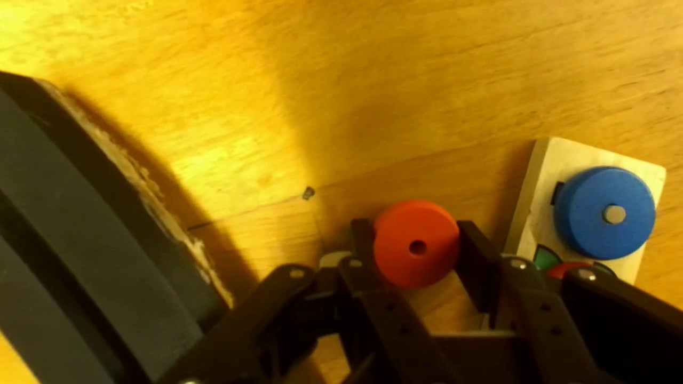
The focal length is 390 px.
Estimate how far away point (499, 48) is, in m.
0.169
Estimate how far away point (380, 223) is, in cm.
15.6
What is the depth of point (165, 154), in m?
0.166
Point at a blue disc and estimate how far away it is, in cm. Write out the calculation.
Location: (603, 187)
Edge pixels: (604, 167), (604, 259)
Apparent span = 259 - 167 = 92 px
Actual span ≈ 3.6 cm
Depth = focal length · actual span / apparent span = 390 · 3.6 / 92 = 15.3 cm
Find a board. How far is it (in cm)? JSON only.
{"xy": [563, 156], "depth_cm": 16.0}
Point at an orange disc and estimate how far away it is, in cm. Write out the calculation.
Location: (416, 227)
Edge pixels: (416, 200), (416, 287)
Apparent span = 287 - 200 = 87 px
Actual span ≈ 3.6 cm
Depth = focal length · actual span / apparent span = 390 · 3.6 / 87 = 16.1 cm
